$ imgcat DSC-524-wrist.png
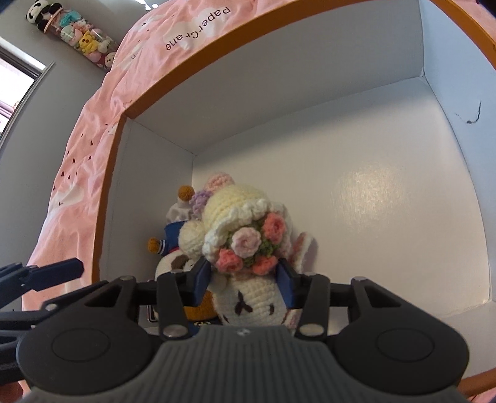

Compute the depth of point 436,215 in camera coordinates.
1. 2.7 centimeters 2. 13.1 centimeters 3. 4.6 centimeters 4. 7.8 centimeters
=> 2
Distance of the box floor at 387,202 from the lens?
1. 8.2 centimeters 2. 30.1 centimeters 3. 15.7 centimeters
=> 3
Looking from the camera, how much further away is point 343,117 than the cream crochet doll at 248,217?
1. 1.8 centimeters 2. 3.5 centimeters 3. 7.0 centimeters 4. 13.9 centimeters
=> 3
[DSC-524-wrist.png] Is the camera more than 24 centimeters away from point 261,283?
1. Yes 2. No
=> 2
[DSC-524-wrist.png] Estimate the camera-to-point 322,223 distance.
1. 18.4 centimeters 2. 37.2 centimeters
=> 1
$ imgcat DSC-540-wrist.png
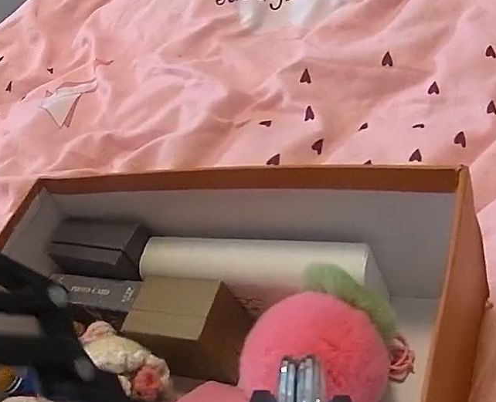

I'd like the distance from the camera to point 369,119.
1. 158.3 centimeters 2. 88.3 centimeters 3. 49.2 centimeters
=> 3
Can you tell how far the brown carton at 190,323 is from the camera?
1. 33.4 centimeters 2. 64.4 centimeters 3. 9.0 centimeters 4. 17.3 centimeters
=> 1
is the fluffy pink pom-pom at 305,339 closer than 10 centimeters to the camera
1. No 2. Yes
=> 1
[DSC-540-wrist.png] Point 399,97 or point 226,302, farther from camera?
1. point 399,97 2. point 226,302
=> 1
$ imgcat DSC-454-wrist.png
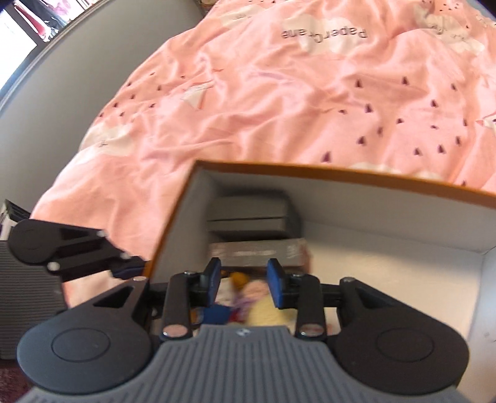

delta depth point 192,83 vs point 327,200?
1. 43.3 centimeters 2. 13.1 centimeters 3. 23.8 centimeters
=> 3
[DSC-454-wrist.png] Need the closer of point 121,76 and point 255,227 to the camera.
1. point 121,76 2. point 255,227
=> 2
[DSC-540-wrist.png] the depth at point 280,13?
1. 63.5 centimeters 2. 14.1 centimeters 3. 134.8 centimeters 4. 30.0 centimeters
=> 1
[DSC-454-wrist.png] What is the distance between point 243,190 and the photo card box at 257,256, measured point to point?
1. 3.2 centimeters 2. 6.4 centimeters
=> 2
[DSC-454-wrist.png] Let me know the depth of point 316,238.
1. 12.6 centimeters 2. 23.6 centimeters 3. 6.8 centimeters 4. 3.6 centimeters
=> 2
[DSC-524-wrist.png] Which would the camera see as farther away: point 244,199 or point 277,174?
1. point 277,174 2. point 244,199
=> 1
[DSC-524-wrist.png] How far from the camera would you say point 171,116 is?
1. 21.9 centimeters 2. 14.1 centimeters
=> 1
